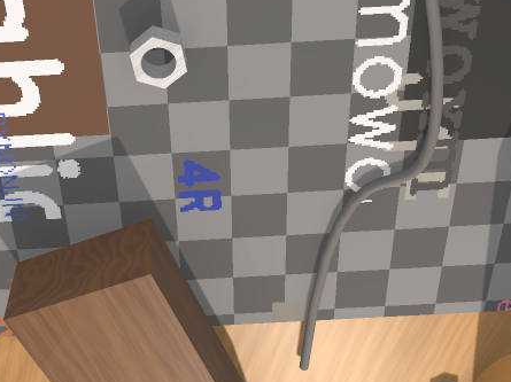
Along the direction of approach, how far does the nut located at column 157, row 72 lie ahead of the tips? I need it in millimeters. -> Still 86 mm.
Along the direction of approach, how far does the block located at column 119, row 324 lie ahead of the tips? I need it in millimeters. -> Still 69 mm.
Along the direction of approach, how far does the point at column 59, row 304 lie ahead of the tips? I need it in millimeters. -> Still 68 mm.
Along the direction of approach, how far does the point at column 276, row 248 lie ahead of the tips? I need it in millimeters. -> Still 92 mm.
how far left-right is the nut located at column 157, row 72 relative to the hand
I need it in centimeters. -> It's 1.5 cm left.
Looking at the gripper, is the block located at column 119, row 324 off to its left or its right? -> Left, judging by the image.
